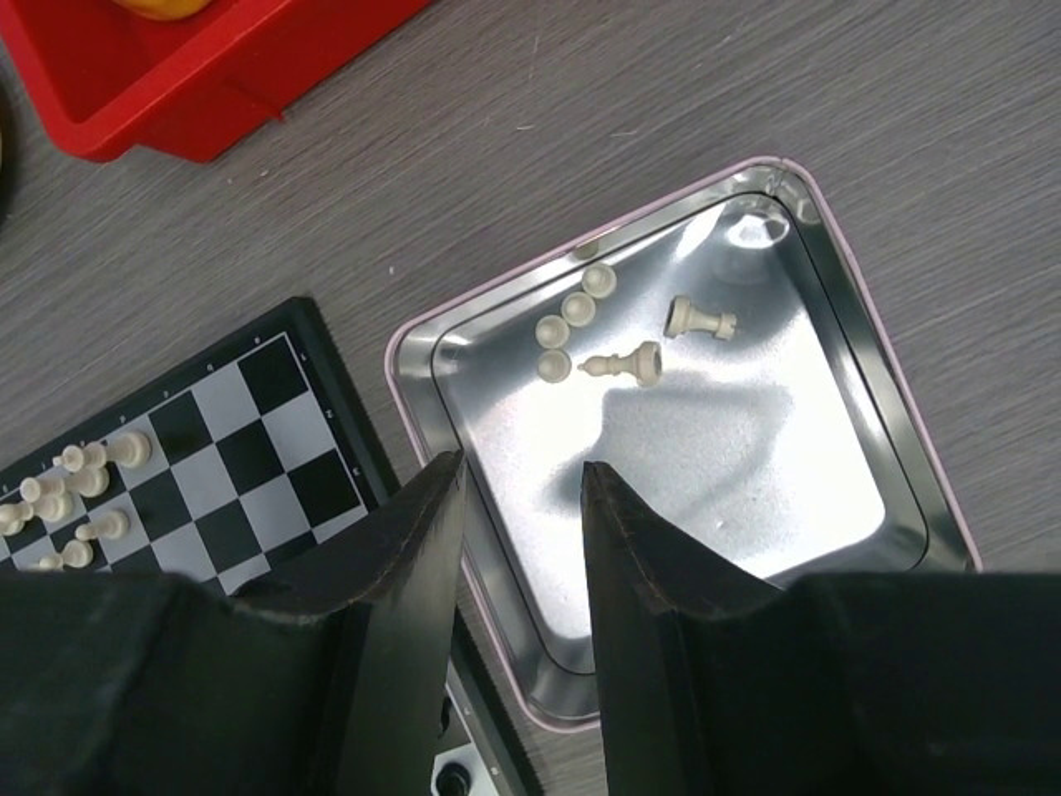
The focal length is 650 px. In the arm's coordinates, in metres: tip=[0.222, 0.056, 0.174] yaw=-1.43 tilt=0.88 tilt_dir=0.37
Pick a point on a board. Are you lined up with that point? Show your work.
Board: pixel (262, 465)
Going straight down, the gripper lands at: (619, 427)
Offset right in the picture ≈ -0.180 m
Offset up in the picture ≈ -0.022 m
Picture right, in the arm's axes = (cos(yaw), sin(yaw)) = (cos(-1.43), sin(-1.43)) = (0.140, -0.990)
Picture up, in the arm's axes = (-sin(yaw), cos(yaw)) = (0.990, 0.140)
Move = offset right × picture right + offset up × picture up = -0.180 × (0.140, -0.990) + (-0.022) × (0.990, 0.140) = (-0.047, 0.175) m
Target = tip + move = (0.222, 0.056) + (-0.047, 0.175) = (0.175, 0.231) m
Length of the move = √((-0.047)² + 0.175²) = 0.181 m
Lined up (within 0.02 m)? 0.181 ≥ 0.02, so no
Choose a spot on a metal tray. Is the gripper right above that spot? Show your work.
Metal tray: pixel (780, 443)
Going straight down, the gripper lands at: (619, 427)
Offset right in the picture ≈ 0.071 m
Offset up in the picture ≈ -0.006 m
Picture right, in the arm's axes = (cos(yaw), sin(yaw)) = (cos(-1.43), sin(-1.43)) = (0.140, -0.990)
Picture up, in the arm's axes = (-sin(yaw), cos(yaw)) = (0.990, 0.140)
Move = offset right × picture right + offset up × picture up = 0.071 × (0.140, -0.990) + (-0.006) × (0.990, 0.140) = (0.004, -0.071) m
Target = tip + move = (0.222, 0.056) + (0.004, -0.071) = (0.226, -0.015) m
Length of the move = √(0.004² + (-0.071)²) = 0.071 m
Lined up (within 0.02 m)? 0.071 ≥ 0.02, so no
